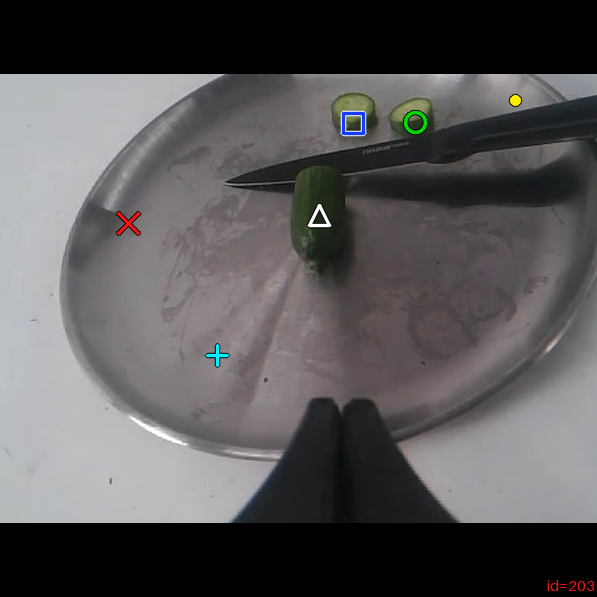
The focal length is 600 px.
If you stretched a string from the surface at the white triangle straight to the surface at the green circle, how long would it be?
about 8.5 cm

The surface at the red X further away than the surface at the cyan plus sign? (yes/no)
yes

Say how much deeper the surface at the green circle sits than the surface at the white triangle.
about 4.2 cm

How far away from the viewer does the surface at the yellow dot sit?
about 30.4 cm

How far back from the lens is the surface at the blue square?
about 32.1 cm

